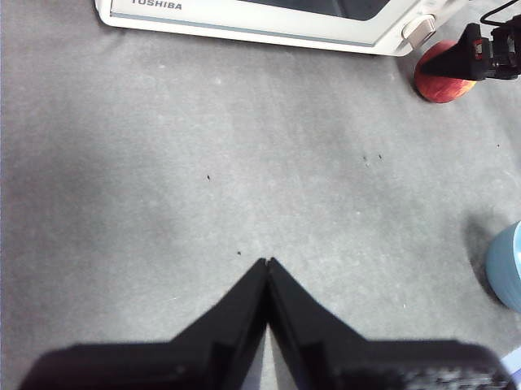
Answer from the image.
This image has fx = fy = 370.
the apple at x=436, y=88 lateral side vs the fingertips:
right
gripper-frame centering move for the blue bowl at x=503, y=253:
right by 0.261 metres / down by 0.132 metres
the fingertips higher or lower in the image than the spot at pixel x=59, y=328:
higher
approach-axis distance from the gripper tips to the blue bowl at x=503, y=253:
0.246 metres
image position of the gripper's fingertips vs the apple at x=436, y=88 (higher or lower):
lower
